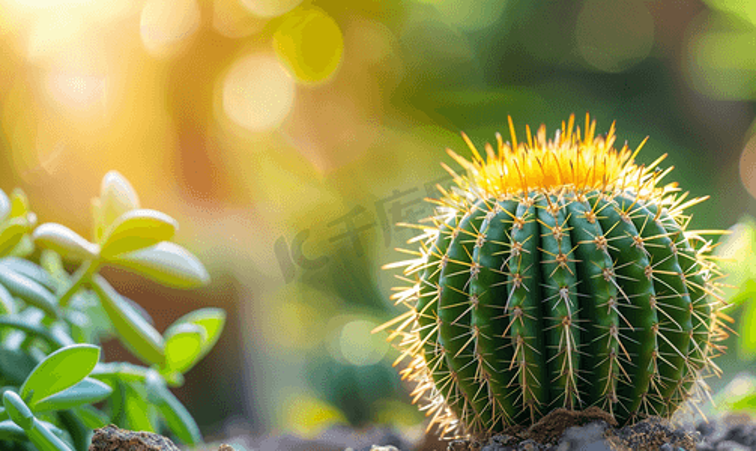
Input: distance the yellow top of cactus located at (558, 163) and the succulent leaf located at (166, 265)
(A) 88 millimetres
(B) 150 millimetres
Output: (B) 150 millimetres
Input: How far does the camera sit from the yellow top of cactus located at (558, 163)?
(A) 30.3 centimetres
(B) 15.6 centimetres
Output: (A) 30.3 centimetres
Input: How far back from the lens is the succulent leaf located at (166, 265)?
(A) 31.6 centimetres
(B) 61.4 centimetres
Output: (A) 31.6 centimetres
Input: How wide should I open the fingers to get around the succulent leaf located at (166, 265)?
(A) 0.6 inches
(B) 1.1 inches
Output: (A) 0.6 inches
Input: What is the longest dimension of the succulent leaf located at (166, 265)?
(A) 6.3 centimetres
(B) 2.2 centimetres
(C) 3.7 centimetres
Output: (C) 3.7 centimetres
